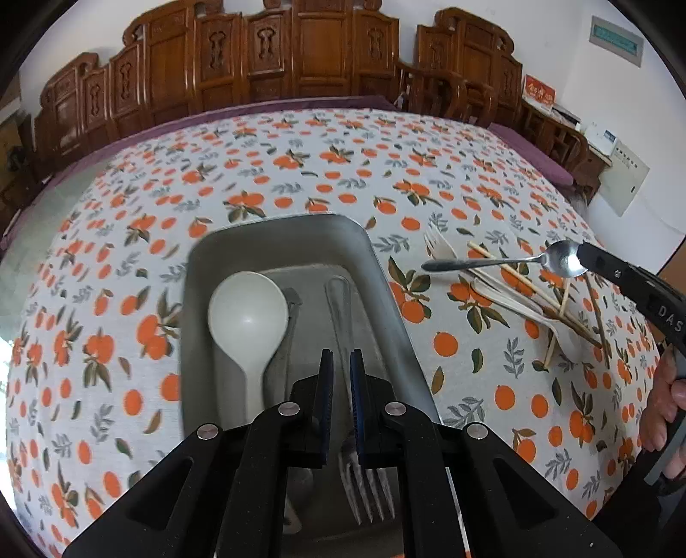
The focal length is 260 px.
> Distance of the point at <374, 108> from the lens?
86.0 centimeters
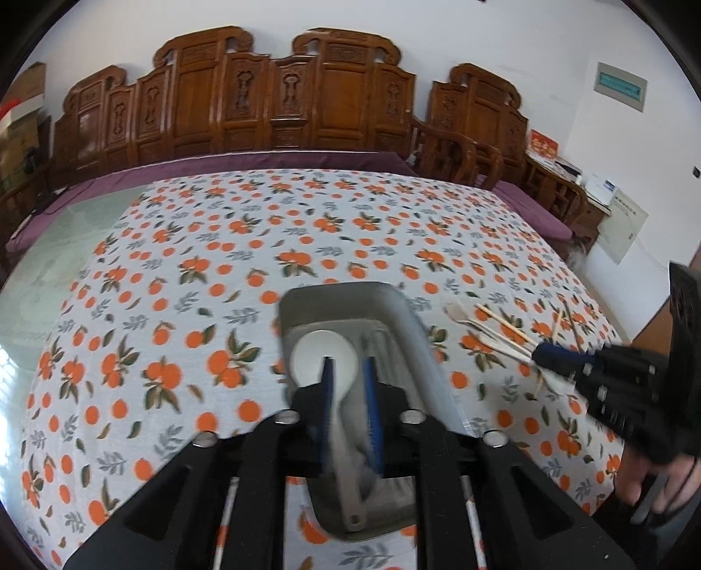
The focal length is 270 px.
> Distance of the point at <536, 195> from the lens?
122.4 centimeters
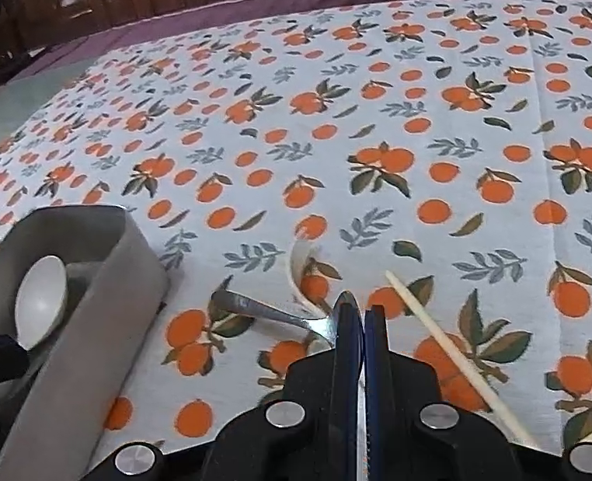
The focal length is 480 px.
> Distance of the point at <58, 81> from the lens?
76.6 centimeters
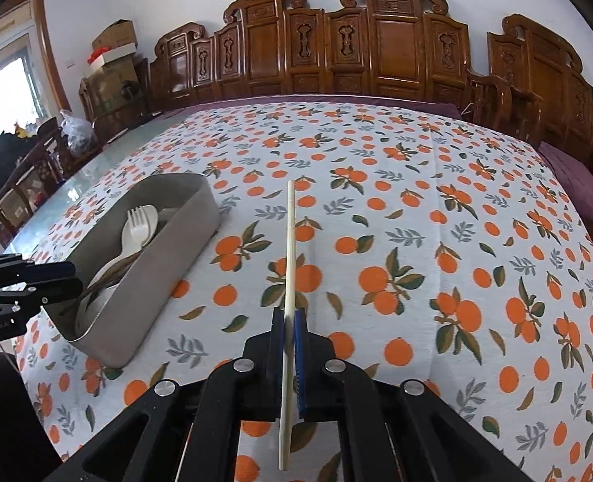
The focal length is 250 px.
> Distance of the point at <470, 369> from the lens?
12.9 centimeters
